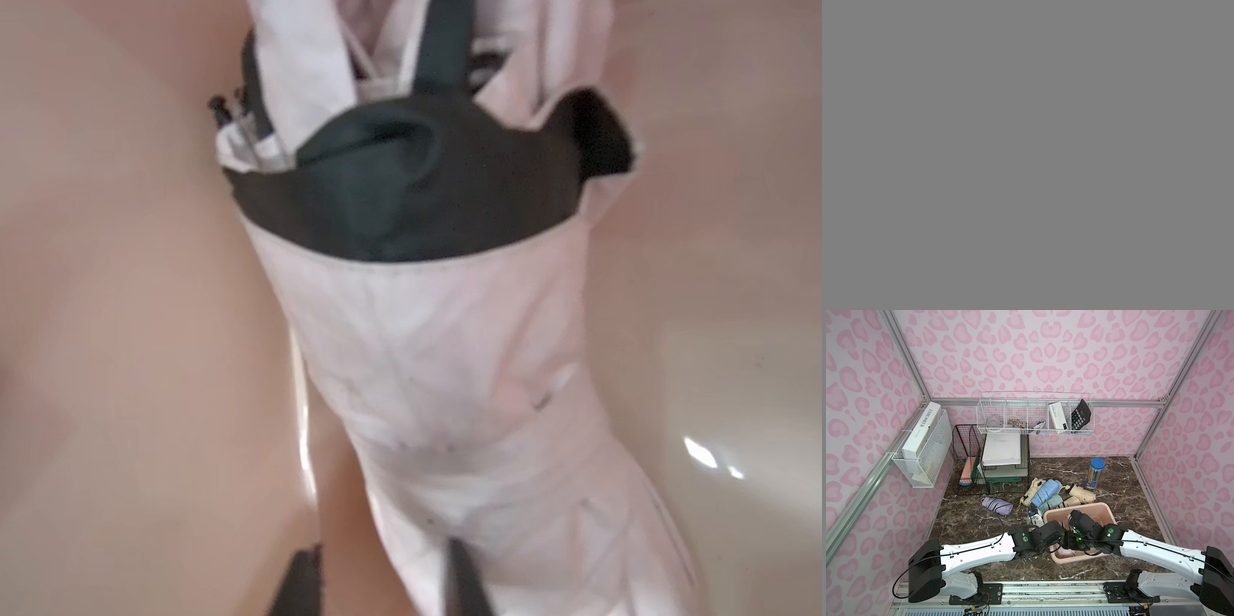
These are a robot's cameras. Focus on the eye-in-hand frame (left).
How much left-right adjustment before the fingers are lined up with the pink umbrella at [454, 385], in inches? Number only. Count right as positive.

0.5

